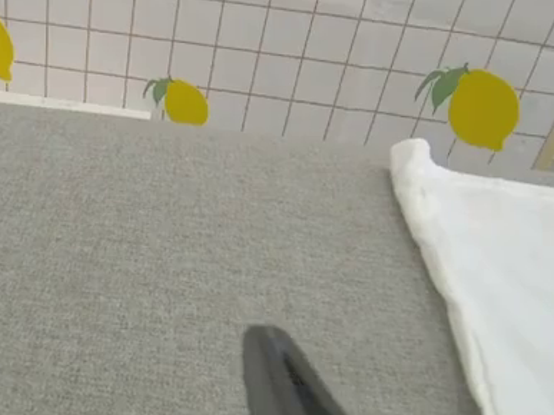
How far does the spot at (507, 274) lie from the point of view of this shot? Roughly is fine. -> 0.28 meters or so.
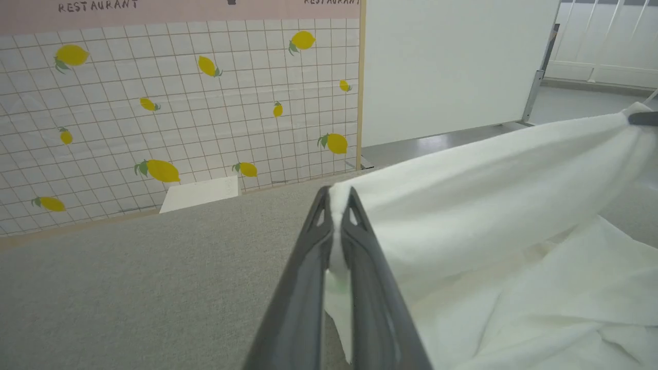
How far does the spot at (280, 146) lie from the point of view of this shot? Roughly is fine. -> 0.90 meters or so.
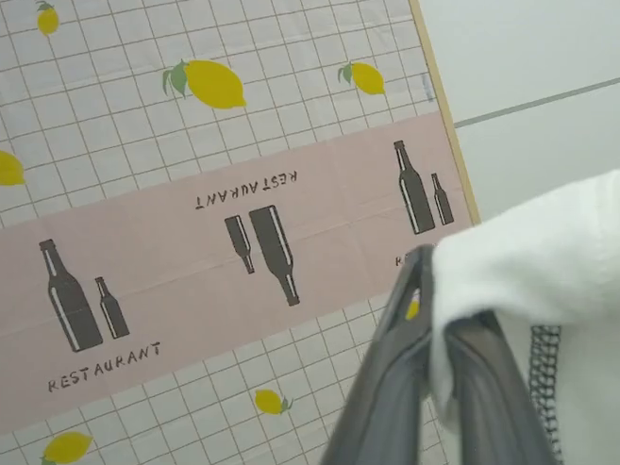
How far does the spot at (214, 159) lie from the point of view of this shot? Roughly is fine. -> 0.83 meters or so.
